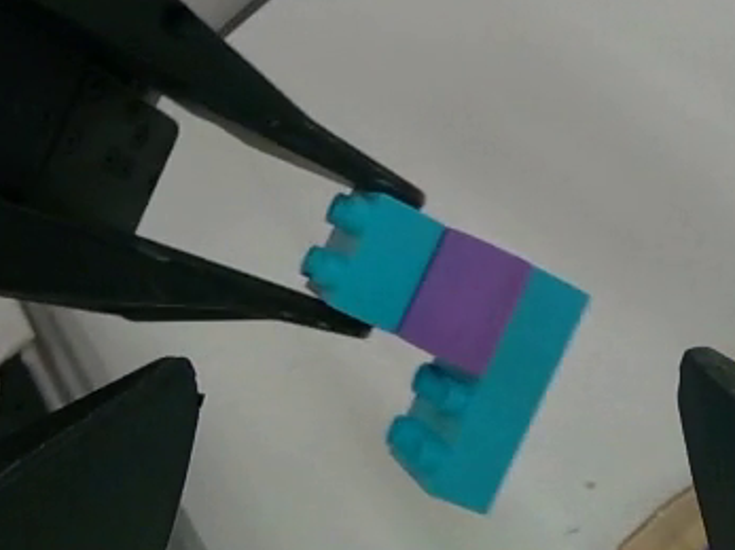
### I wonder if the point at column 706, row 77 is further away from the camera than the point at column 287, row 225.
No.

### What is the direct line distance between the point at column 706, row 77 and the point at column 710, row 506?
~49.4 cm.

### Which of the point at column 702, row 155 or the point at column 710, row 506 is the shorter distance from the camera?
The point at column 710, row 506.

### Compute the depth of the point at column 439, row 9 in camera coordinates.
~68.6 cm.

